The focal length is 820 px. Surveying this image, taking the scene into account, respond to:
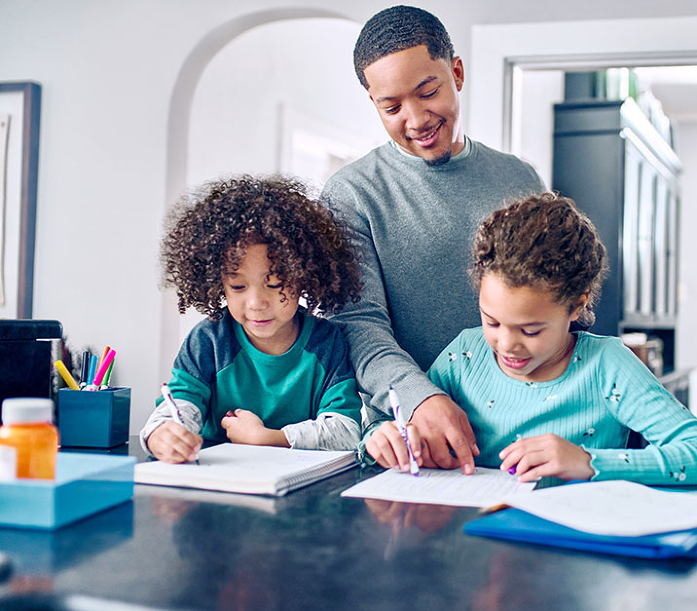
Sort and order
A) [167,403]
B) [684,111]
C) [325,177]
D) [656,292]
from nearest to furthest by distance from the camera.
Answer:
[167,403], [325,177], [656,292], [684,111]

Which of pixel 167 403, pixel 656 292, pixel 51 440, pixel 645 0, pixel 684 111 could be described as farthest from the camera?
pixel 684 111

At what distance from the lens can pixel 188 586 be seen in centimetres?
64

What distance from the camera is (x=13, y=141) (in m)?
3.13

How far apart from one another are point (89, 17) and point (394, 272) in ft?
6.87

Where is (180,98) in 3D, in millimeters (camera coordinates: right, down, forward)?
(-618, -761, 3031)

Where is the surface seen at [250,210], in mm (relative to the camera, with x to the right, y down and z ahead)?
(-168, -163, 1413)

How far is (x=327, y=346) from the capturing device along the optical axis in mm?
1442

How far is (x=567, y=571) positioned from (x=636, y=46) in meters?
2.22

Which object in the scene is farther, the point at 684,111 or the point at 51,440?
the point at 684,111

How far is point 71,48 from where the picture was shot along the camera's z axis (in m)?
3.09

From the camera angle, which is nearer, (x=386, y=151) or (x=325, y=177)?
(x=386, y=151)

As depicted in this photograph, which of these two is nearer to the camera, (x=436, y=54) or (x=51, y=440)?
(x=51, y=440)

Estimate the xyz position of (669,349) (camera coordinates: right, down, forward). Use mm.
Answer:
(2346, 321, 6004)

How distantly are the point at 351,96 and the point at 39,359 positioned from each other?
3.55 metres

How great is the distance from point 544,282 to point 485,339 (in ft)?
0.68

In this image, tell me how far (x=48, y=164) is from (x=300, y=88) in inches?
56.1

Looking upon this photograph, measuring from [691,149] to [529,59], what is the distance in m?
4.90

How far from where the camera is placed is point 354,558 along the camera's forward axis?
28.5 inches

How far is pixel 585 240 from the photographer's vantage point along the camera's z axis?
1281 mm

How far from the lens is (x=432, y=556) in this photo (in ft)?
2.41

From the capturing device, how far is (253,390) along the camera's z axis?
142cm

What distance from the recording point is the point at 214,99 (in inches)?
130
